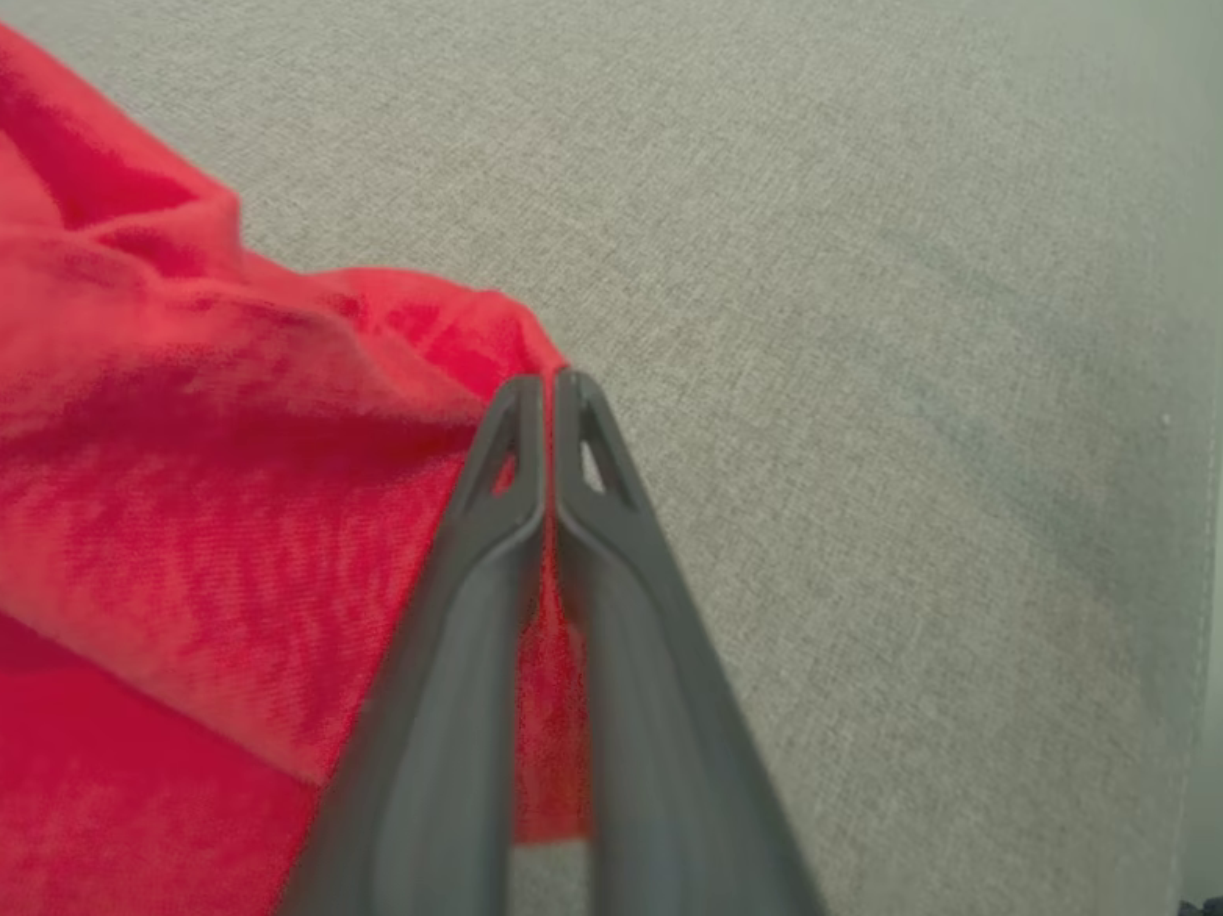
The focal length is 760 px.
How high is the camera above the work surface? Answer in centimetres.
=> The camera is at 15.2 centimetres.
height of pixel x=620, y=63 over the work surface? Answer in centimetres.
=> Its height is 0.0 centimetres.
